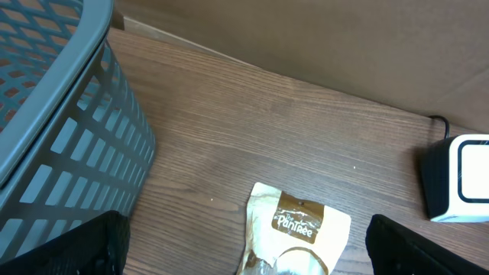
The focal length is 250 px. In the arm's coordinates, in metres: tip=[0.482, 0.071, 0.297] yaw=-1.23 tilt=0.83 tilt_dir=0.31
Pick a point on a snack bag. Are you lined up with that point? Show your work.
Snack bag: at (298, 229)
Spot straight below the gripper: (237, 233)
Gap right in the picture ~ 0.087 m
Gap up in the picture ~ 0.005 m
Picture right, in the arm's axes = (cos(yaw), sin(yaw)) = (cos(-1.23), sin(-1.23)) = (0.334, -0.942)
Picture up, in the arm's axes = (-sin(yaw), cos(yaw)) = (0.942, 0.334)
Move = gap right * picture right + gap up * picture up = 0.087 * (0.334, -0.942) + 0.005 * (0.942, 0.334) = (0.034, -0.080) m
Goal = tip + move = (0.482, 0.071) + (0.034, -0.080) = (0.516, -0.009) m
Distance to move = sqrt(0.034**2 + (-0.080)**2) = 0.087 m
Lined up (within 0.02 m)? 0.087 >= 0.02, so no
